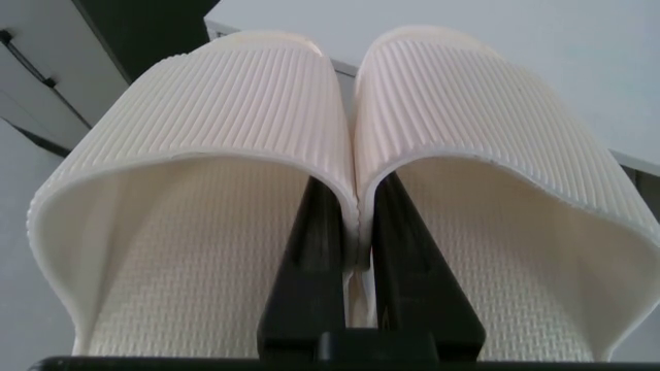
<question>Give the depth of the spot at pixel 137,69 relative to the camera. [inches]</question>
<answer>21.3 inches</answer>
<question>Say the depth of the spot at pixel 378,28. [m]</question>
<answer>0.392 meters</answer>
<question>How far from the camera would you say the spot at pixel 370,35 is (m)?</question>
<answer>0.384 meters</answer>
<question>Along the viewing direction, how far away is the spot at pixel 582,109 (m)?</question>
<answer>0.328 meters</answer>
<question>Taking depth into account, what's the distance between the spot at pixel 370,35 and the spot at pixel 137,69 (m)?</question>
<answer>0.390 meters</answer>
